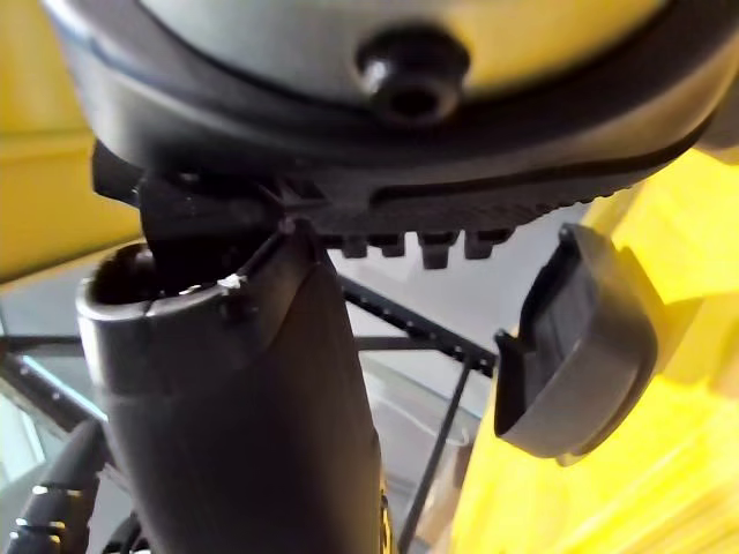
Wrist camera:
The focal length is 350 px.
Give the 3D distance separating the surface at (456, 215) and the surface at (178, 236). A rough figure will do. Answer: 2 inches
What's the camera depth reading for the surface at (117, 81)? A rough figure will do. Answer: 2 inches
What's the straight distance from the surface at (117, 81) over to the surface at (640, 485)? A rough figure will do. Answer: 7 inches
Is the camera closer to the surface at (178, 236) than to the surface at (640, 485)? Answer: yes
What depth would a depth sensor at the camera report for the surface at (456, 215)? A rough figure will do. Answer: 3 inches
